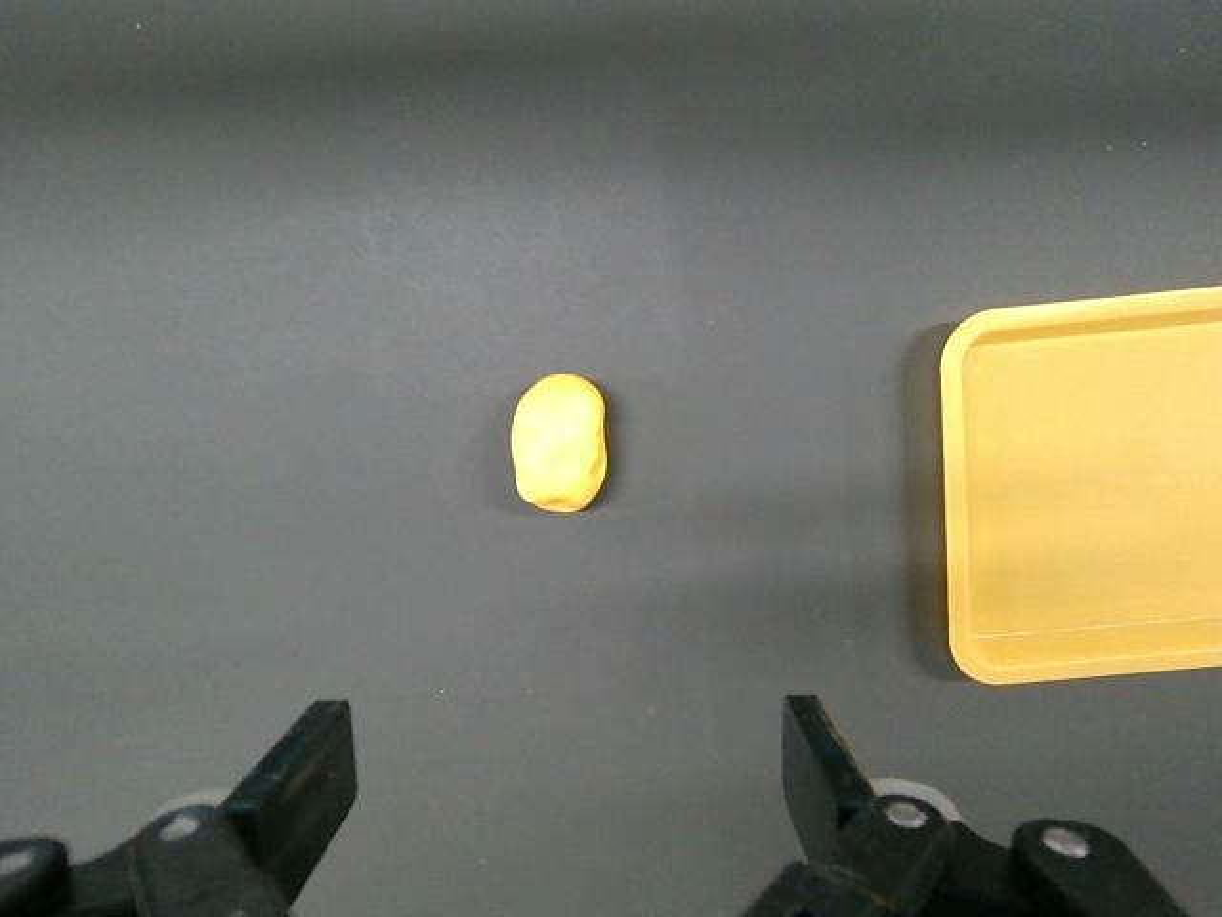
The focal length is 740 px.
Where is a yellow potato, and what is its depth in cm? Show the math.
Location: (558, 440)
Edges: (558, 375), (558, 511)
Span in the image = 511 - 375 = 136 px
True span ≈ 9.1 cm
Depth = focal length × true span / span in the image = 740 × 9.1 / 136 = 49.5 cm
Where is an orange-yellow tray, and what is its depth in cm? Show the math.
Location: (1079, 405)
Edges: (1080, 303), (1092, 675)
Span in the image = √((1092 - 1080)² + (675 - 303)²) = 372 px
True span ≈ 26.1 cm
Depth = focal length × true span / span in the image = 740 × 26.1 / 372 = 51.9 cm
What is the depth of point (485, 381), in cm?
52.5
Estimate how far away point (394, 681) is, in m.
0.561
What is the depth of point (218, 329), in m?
0.522
